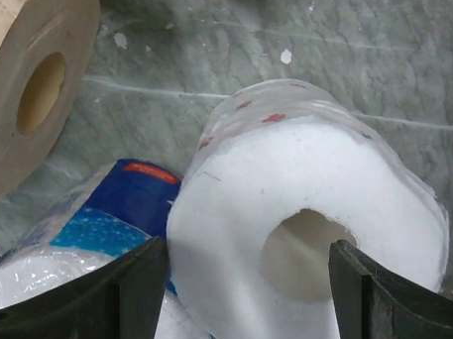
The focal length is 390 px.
If the robot turned its wrist camera as little as possible so that the tan roll at (19, 24) just slipped out of view, would it turn right or left? -> right
Answer false or true: the printed white roll at (289, 176) is to the left of the tan roll at (19, 24). -> false
